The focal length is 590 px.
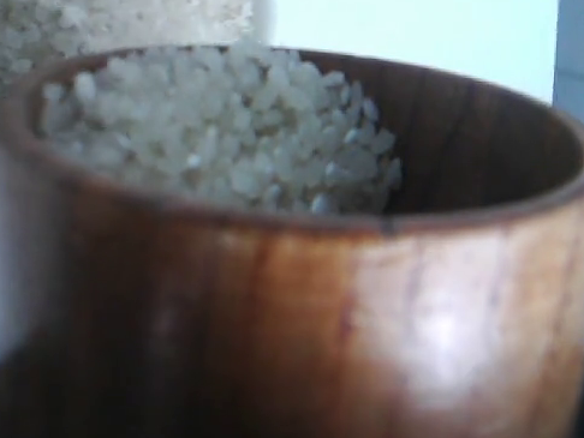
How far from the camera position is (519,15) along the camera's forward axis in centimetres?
35.2

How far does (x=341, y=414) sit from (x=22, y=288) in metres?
0.04

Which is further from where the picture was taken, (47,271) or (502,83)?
(502,83)

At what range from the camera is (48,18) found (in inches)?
5.83

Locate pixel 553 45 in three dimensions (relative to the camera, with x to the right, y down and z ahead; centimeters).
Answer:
(16.5, -11.1, 38.3)

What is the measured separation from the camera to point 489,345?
0.06 metres

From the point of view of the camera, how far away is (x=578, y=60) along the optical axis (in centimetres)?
56.4

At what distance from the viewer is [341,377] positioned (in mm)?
57

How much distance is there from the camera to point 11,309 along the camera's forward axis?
6.4 cm

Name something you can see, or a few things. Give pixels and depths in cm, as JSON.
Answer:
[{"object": "wooden cup", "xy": [285, 322], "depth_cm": 5.4}]

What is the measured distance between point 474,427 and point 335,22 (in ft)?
0.77

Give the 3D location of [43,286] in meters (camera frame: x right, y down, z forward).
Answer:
(-0.025, 0.007, 0.060)

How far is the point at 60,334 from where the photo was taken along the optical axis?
0.06 m

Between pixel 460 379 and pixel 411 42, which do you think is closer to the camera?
pixel 460 379

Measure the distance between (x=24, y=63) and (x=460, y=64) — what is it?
0.820 feet

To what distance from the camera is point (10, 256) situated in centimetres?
6.3

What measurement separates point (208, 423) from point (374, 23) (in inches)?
10.13

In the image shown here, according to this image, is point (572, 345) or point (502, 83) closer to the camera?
point (572, 345)
